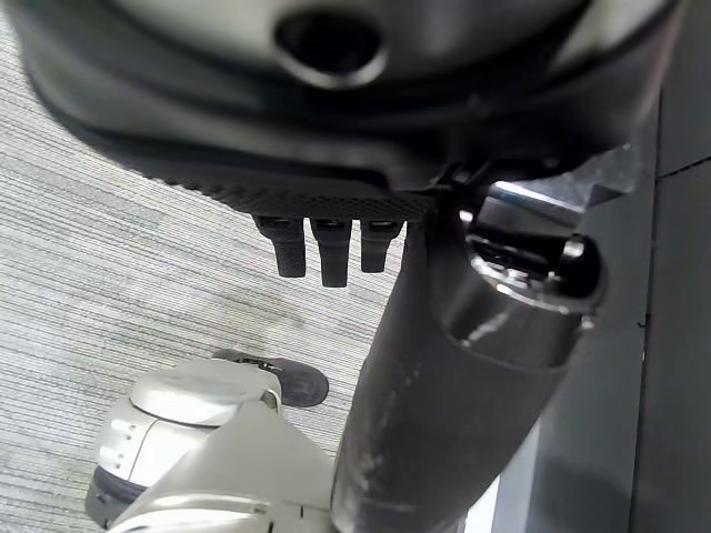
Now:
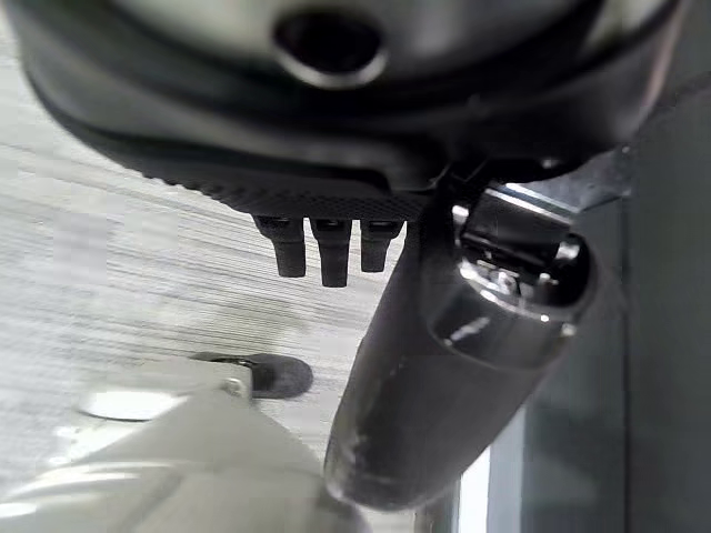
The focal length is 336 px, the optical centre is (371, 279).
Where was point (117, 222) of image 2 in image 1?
[165, 212]
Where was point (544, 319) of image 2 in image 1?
moved
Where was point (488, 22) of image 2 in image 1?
on the gripper
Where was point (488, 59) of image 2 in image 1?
on the gripper
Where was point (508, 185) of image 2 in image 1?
moved
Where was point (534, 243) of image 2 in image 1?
on the gripper
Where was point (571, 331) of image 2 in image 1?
on the gripper
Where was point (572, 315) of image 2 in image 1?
on the gripper
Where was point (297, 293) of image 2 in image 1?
[326, 304]
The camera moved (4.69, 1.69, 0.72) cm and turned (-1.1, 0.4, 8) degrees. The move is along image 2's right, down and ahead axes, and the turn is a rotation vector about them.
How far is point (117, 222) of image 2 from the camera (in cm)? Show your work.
Match in image 1: (165, 212)
Lens distortion: small
Without the rotation = (165, 212) rotated by (1.1, -0.4, -8) degrees = (153, 235)
Shift in x = 153 − 117 = 36 px
Pixels from centre = 153 − 371 = -218 px
Depth = (focal length × move right − pixels from centre × move ahead) ÷ shift = (336 × 4.69 − (-218) × 0.72) ÷ 36 = (1575.84 − (-156.96)) ÷ 36 = 1732.8 ÷ 36 = 48.1 cm
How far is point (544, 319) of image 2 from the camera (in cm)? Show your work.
Match in image 1: it moved, so can't triangulate
Depth ≈ 5.5 cm
